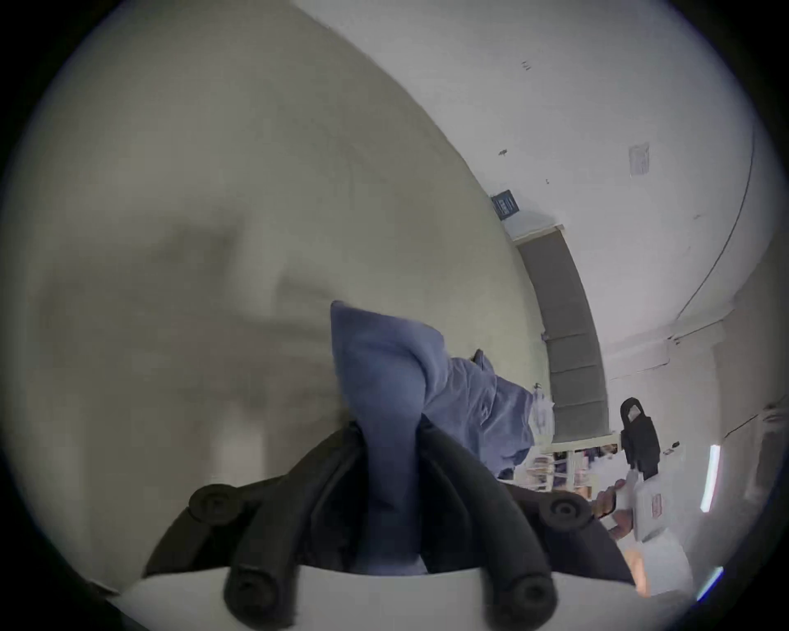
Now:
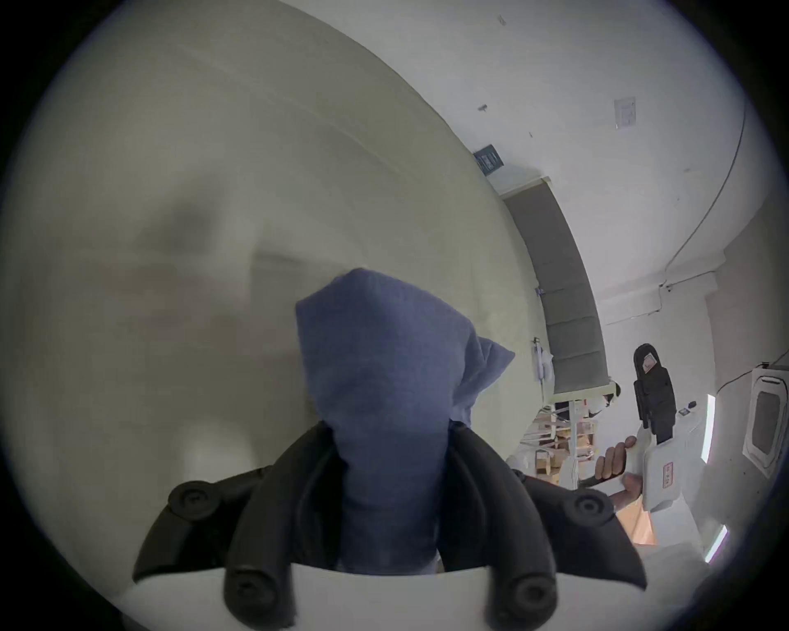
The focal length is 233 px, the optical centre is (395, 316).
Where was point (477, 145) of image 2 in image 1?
[495, 189]
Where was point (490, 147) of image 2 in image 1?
[507, 192]
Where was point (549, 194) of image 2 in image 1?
[562, 243]
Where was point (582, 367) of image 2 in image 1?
[583, 416]
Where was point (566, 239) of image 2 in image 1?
[575, 287]
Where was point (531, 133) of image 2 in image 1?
[547, 179]
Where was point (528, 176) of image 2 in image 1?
[543, 223]
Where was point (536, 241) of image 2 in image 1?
[546, 288]
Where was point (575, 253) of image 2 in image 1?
[583, 301]
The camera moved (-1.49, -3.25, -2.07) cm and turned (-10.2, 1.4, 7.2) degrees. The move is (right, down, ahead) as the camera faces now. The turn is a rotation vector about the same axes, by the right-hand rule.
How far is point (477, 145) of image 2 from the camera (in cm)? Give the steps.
Match in image 1: (495, 189)
Lens distortion: too large to triangulate
Depth by eye ≈ 90.7 cm
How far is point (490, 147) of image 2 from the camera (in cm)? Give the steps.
Match in image 1: (507, 192)
Lens distortion: too large to triangulate
Depth by eye ≈ 90.9 cm
